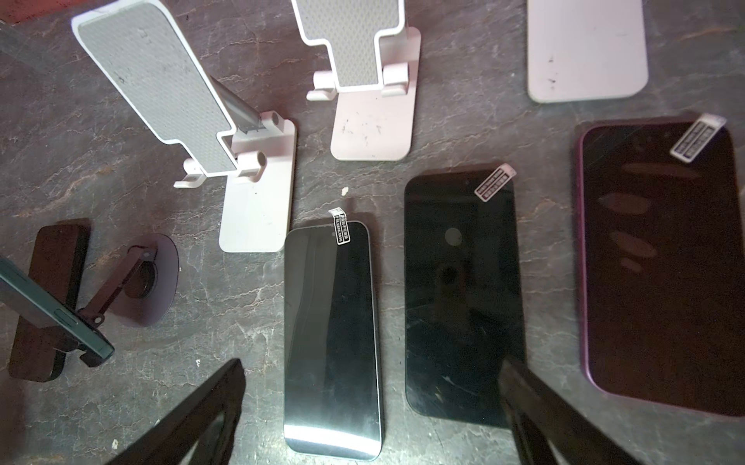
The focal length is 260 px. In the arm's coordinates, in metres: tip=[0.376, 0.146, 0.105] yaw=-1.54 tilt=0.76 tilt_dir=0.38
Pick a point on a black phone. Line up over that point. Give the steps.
Black phone: pixel (461, 259)
Going straight down, the gripper lands at: (405, 337)
Gap right in the image ≈ 0.039 m
Gap up in the image ≈ 0.048 m
Image right, in the arm's axes = (cos(yaw), sin(yaw)) = (cos(-1.54), sin(-1.54)) = (0.031, -1.000)
Image up, in the arm's axes = (-sin(yaw), cos(yaw)) = (1.000, 0.031)
Move = gap right × image right + gap up × image up = 0.039 × (0.031, -1.000) + 0.048 × (1.000, 0.031) = (0.049, -0.038) m
Target = tip + move = (0.376, 0.146) + (0.049, -0.038) = (0.425, 0.108) m
Length of the move = √(0.049² + (-0.038)²) = 0.062 m
Lined up already (within 0.02 m)? 0.062 ≥ 0.02, so no
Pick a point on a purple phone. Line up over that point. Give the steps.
Purple phone: pixel (660, 225)
Going straight down, the gripper lands at: (405, 337)
Gap right in the image ≈ 0.146 m
Gap up in the image ≈ 0.061 m
Image right, in the arm's axes = (cos(yaw), sin(yaw)) = (cos(-1.54), sin(-1.54)) = (0.031, -1.000)
Image up, in the arm's axes = (-sin(yaw), cos(yaw)) = (1.000, 0.031)
Move = gap right × image right + gap up × image up = 0.146 × (0.031, -1.000) + 0.061 × (1.000, 0.031) = (0.066, -0.144) m
Target = tip + move = (0.376, 0.146) + (0.066, -0.144) = (0.442, 0.002) m
Length of the move = √(0.066² + (-0.144)²) = 0.158 m
Lined up already (within 0.02 m)? 0.158 ≥ 0.02, so no
